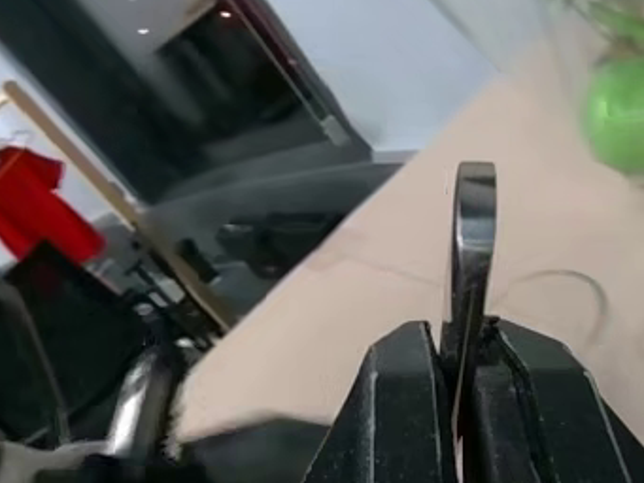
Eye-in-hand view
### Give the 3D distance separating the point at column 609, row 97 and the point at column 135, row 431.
32.1 cm

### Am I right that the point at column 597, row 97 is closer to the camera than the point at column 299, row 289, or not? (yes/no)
Yes

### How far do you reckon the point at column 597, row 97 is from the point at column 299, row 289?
39.6 cm

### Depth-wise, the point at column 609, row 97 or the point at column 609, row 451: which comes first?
The point at column 609, row 451

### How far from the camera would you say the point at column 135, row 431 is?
18.8 cm

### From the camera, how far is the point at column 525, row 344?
8.1 cm

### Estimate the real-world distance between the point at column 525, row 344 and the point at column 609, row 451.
1.8 cm

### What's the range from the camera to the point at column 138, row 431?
18.7 cm

